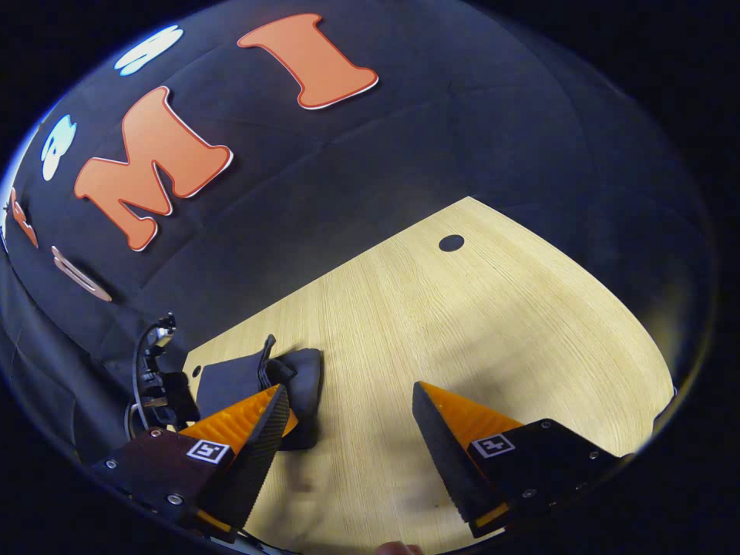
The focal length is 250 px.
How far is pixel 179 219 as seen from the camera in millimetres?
418

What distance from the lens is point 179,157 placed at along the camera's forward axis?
32.5 centimetres

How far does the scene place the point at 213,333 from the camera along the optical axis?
68.8cm

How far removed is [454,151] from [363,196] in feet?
0.829

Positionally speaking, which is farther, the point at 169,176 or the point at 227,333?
the point at 227,333

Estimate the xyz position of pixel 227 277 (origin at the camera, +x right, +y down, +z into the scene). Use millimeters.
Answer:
(-368, -3, 566)

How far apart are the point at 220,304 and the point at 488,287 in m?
0.677

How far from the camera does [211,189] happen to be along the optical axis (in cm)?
40.2

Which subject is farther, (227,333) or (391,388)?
(227,333)

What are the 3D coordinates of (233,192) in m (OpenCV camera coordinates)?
(-0.277, -0.204, 0.426)

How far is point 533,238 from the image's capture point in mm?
387

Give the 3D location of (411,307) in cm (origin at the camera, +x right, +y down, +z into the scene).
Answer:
(7.4, 6.0, 42.9)

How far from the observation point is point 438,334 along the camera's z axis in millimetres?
364

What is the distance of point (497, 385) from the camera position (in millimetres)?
260

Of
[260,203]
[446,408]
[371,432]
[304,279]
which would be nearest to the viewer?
[446,408]

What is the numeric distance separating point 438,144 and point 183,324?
3.071 feet

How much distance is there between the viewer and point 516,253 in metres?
0.388

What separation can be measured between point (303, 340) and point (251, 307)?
262mm

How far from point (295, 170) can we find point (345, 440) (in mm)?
552

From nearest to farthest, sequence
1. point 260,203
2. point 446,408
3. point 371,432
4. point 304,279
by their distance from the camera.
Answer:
point 446,408 → point 371,432 → point 260,203 → point 304,279

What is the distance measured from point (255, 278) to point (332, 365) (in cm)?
34.5

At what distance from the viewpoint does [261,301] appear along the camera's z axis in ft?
2.164
